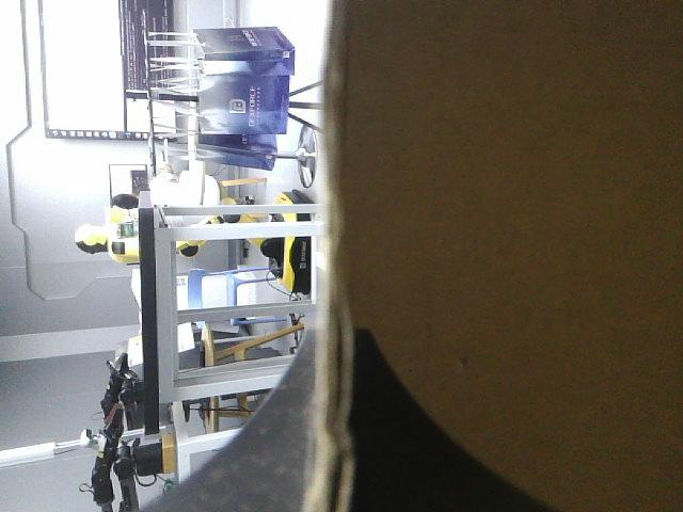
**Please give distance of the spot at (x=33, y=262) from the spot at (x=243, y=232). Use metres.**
My estimate is 4.60 m.

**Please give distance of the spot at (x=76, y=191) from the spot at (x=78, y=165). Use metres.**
My estimate is 0.27 m.

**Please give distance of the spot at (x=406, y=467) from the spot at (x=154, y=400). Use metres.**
My estimate is 2.21 m.

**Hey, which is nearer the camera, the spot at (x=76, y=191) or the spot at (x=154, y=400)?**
Should be the spot at (x=154, y=400).

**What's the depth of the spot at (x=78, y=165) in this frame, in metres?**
5.58 m.

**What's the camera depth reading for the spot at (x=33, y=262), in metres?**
I'd estimate 5.65 m.

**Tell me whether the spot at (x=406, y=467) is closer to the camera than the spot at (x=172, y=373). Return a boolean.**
true

